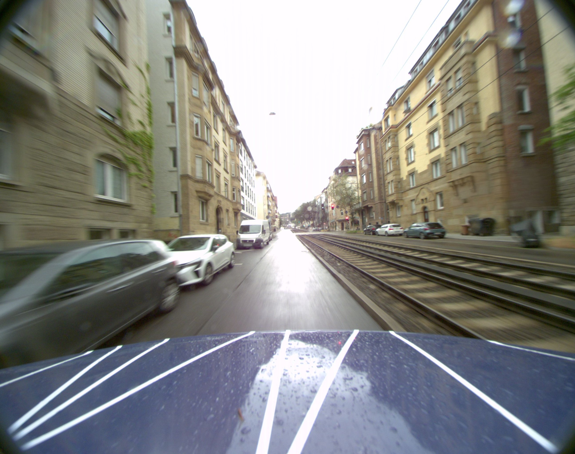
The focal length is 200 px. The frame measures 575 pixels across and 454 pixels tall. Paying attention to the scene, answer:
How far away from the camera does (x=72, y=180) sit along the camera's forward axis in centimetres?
661

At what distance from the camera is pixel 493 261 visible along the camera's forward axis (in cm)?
734

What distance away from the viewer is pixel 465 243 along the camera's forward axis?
1335cm

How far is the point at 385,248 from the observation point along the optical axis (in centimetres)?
1353

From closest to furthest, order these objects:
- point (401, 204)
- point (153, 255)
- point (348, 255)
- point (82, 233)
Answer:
point (153, 255) < point (82, 233) < point (348, 255) < point (401, 204)

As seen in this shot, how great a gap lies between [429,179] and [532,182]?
807 centimetres

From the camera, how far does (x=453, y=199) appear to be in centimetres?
1948

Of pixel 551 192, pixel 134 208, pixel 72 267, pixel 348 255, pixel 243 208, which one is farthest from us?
pixel 243 208

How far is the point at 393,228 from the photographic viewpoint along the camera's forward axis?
74.3 ft

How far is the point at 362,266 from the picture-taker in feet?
27.4

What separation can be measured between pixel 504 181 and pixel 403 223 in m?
13.4

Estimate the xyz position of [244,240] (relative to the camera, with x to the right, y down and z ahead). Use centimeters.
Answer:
(-341, 84, 1559)

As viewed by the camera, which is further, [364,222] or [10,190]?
[364,222]

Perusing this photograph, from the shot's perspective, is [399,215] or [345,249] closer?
[345,249]

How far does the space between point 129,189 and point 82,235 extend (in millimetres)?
2898

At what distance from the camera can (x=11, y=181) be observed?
16.9 ft

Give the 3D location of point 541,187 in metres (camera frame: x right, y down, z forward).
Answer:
(18.99, -3.14, 15.19)

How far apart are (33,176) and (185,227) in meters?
8.76

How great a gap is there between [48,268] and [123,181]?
8.39 m

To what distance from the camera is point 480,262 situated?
24.1 feet

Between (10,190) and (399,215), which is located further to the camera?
(399,215)

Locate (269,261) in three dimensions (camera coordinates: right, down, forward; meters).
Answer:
(-0.97, 1.63, 10.37)

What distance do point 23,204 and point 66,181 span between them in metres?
1.40
